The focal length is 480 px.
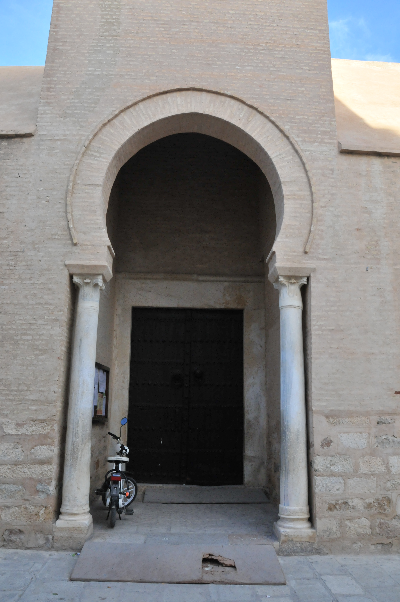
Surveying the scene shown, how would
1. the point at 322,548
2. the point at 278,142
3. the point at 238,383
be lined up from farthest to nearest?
the point at 238,383 → the point at 278,142 → the point at 322,548

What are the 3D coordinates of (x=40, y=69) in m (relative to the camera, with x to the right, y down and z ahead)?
(-2.53, -3.69, 7.64)

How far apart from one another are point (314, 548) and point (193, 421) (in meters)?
2.96

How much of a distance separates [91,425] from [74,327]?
1.05 metres

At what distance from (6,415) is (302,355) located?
10.1 feet

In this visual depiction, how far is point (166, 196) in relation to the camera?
25.9ft

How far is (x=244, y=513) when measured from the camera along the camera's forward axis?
19.1 feet

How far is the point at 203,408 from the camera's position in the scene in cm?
734

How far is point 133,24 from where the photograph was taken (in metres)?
5.93

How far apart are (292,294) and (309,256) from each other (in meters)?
0.46

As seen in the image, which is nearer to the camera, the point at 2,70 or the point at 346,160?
the point at 346,160

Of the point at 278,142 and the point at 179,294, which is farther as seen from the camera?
the point at 179,294

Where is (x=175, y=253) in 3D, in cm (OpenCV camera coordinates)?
(-39, -76, 772)

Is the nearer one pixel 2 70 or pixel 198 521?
pixel 198 521

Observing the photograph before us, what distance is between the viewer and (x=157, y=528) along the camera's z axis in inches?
202

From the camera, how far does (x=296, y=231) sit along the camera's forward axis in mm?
5285

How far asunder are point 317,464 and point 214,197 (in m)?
4.68

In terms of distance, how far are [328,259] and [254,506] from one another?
3.32m

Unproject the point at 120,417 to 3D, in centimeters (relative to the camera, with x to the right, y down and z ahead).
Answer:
(-118, 173, 713)

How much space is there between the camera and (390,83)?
24.8 feet

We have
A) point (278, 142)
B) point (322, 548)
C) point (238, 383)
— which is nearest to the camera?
point (322, 548)

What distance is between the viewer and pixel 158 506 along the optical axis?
20.2 ft

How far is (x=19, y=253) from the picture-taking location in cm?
514
